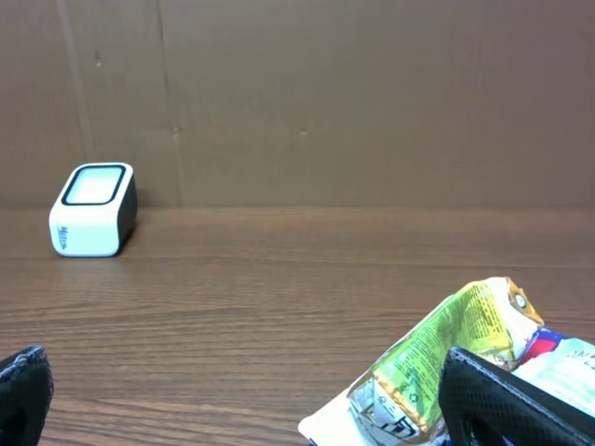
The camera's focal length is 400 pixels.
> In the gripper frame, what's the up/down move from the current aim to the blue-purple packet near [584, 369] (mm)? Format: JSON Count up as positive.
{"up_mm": -96}
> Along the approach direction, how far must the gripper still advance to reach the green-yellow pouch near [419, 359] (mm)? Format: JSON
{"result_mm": 94}
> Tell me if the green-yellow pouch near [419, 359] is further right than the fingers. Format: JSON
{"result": true}
